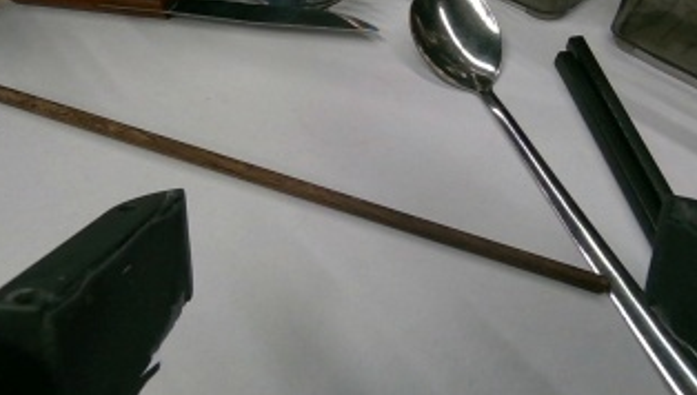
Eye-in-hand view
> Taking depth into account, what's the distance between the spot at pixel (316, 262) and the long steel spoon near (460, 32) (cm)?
approximately 10.8 centimeters
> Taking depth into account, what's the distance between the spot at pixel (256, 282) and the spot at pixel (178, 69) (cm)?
approximately 11.5 centimeters
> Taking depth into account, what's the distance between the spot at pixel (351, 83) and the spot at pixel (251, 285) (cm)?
approximately 9.2 centimeters
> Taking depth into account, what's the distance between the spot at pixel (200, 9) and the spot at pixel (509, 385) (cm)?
approximately 20.6 centimeters
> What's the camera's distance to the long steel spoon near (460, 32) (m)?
approximately 0.186 meters
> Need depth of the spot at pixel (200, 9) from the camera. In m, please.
approximately 0.228 meters
